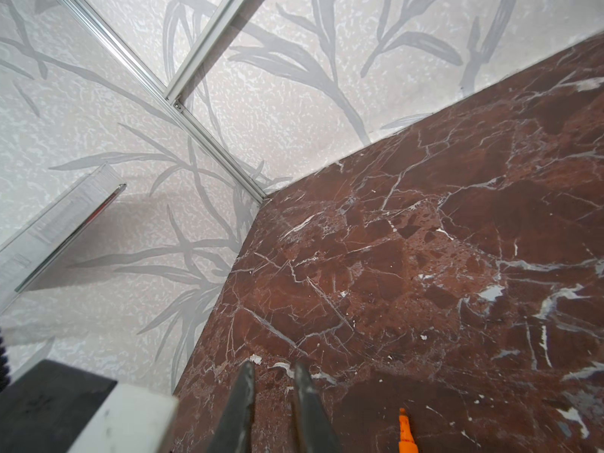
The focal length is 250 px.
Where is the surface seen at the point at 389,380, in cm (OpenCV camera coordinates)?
(9.2, 15.6, 28.7)

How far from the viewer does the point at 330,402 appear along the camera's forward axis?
308 millimetres

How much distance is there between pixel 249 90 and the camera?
63.2 cm

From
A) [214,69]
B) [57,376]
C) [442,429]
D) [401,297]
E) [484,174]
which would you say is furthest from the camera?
[214,69]

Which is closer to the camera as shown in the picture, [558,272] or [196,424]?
[558,272]

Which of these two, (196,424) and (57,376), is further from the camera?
(196,424)

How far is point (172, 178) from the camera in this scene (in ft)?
2.187

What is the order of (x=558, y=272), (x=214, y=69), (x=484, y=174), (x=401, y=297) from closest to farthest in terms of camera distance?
(x=558, y=272) → (x=401, y=297) → (x=484, y=174) → (x=214, y=69)

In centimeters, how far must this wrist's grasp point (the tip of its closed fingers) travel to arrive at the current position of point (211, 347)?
49.8

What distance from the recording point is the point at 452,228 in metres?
0.356

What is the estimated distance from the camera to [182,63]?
0.586 meters

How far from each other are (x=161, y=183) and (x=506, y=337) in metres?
0.708

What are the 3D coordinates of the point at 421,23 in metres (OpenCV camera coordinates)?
(0.202, -0.329, 0.476)

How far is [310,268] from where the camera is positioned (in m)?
0.478

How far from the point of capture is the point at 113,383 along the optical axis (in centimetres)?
7.0

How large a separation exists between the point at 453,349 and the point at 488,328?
1.41 inches

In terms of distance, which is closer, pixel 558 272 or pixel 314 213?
pixel 558 272

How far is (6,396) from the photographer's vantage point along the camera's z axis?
5.6 cm

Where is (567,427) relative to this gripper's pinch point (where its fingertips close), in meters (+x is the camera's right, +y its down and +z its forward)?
(0.199, 0.082, 0.113)

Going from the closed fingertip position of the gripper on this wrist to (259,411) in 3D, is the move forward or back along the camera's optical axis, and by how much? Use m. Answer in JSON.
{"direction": "back", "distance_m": 0.025}

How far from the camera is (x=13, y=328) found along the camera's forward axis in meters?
0.385

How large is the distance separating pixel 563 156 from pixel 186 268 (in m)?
0.704

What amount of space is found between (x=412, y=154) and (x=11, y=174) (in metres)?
0.758

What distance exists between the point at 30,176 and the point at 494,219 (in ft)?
2.540

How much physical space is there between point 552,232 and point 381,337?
19.7cm

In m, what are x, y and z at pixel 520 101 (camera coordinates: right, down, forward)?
(0.314, -0.171, 0.420)

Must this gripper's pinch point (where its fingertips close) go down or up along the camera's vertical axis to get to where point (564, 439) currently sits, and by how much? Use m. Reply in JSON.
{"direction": "down", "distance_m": 0.088}
